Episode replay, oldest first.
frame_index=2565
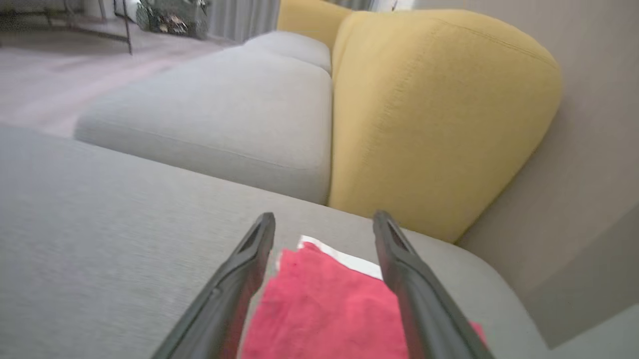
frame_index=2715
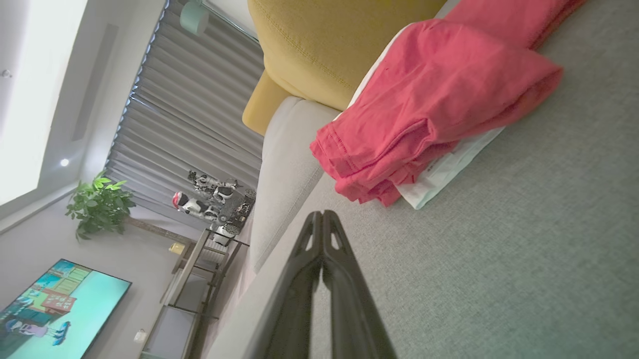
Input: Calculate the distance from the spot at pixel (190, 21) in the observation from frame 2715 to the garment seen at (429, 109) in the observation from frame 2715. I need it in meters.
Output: The distance is about 3.395 m.
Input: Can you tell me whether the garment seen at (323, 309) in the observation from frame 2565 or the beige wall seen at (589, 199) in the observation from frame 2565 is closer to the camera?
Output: Closer: the garment
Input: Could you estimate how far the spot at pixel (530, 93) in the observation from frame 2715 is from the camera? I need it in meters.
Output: Somewhere near 0.144 m.
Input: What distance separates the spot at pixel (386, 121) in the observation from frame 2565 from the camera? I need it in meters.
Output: Around 0.413 m.
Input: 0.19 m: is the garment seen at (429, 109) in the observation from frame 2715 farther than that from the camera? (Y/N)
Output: N.
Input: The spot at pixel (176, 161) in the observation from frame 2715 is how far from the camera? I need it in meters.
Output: Maybe 3.647 m.
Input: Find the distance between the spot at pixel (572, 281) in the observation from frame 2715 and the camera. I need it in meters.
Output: Approximately 0.110 m.
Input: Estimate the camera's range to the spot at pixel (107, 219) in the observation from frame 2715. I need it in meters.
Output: About 2.981 m from the camera.
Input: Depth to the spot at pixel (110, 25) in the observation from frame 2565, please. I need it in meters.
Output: About 2.279 m from the camera.
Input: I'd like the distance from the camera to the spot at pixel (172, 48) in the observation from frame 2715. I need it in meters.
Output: The camera is 3.089 m from the spot at pixel (172, 48) in the observation from frame 2715.
